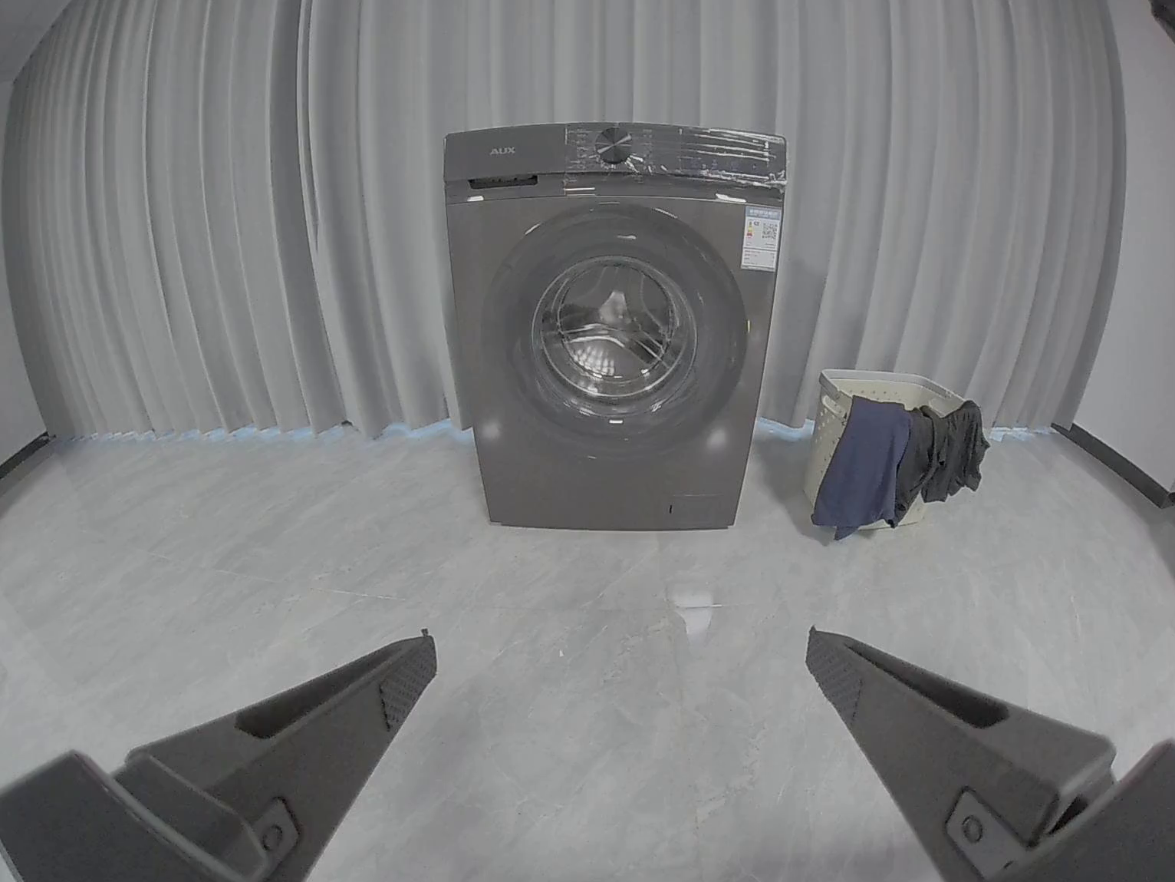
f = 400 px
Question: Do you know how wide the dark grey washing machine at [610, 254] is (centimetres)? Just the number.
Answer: 58.8

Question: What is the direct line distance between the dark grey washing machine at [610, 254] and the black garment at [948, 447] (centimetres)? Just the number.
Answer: 86.0

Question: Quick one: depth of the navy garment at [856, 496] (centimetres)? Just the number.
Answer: 79.1

